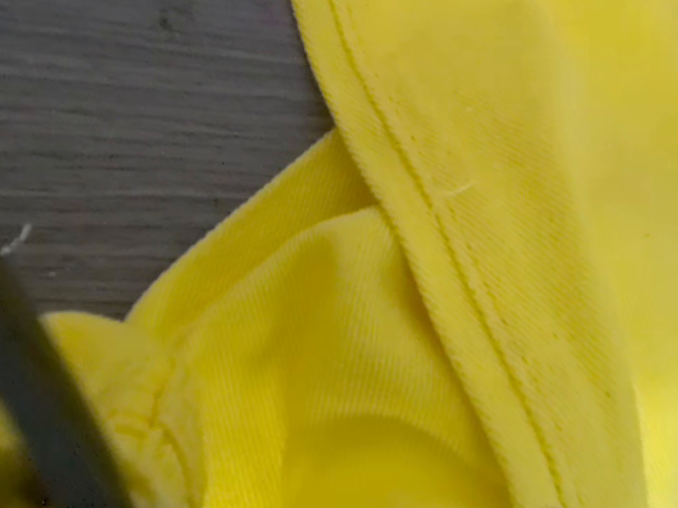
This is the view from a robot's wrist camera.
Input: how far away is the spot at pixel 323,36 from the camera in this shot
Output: It's 15.2 cm away.
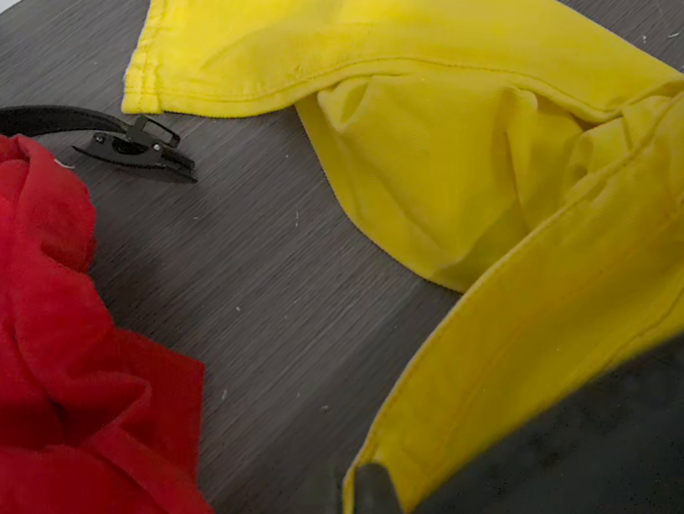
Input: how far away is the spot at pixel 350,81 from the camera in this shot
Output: It's 30.2 cm away.
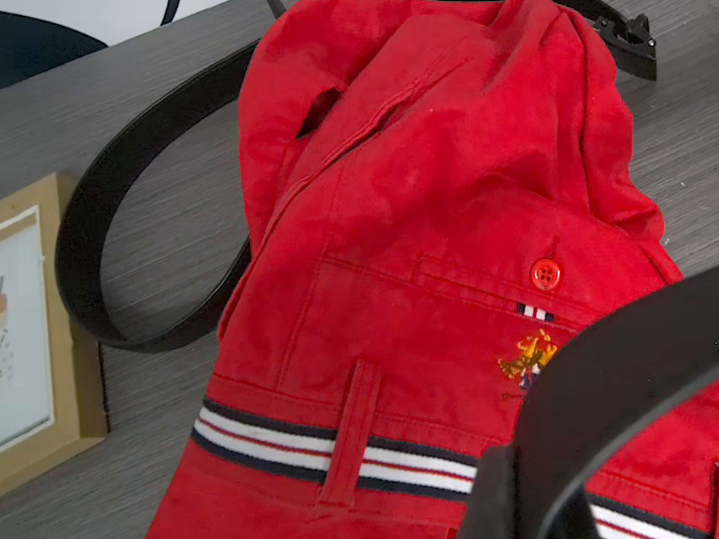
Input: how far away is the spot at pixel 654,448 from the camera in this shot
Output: It's 20.4 cm away.
